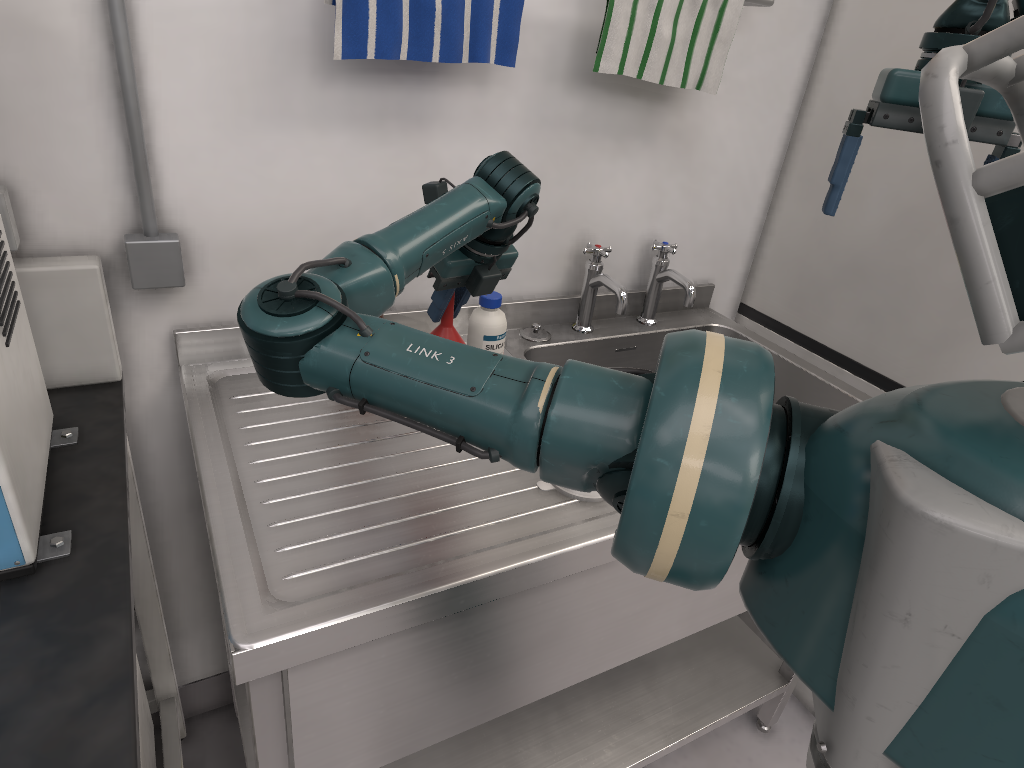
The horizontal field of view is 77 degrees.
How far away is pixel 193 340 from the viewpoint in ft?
3.46

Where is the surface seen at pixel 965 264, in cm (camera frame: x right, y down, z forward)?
(21.9, -5.8, 31.1)

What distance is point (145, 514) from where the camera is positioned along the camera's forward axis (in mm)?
1176

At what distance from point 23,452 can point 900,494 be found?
0.79 metres

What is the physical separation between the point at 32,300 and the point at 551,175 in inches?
34.16

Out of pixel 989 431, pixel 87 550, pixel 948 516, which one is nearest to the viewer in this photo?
pixel 948 516

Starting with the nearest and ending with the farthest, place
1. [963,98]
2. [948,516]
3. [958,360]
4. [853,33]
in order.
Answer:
[948,516] < [963,98] < [958,360] < [853,33]

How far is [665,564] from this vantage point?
0.41 metres

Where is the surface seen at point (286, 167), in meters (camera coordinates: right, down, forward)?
(-0.354, -0.340, 1.008)

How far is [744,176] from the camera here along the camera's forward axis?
1481 mm

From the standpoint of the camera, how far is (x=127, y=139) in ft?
2.93

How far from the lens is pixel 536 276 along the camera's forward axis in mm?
1337

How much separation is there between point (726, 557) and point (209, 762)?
1447mm

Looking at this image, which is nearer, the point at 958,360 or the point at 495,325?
the point at 495,325

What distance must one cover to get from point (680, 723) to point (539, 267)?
1.01m

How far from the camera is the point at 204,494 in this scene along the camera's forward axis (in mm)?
797

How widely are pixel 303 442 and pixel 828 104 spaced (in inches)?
51.04

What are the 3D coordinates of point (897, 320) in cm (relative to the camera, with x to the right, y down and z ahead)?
(79.9, -13.2, 133.0)

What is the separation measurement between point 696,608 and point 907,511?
0.80 metres

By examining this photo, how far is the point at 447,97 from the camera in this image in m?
1.07

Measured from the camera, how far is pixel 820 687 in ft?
1.30

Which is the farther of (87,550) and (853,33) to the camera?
(853,33)

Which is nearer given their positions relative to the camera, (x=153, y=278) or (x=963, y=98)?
(x=963, y=98)
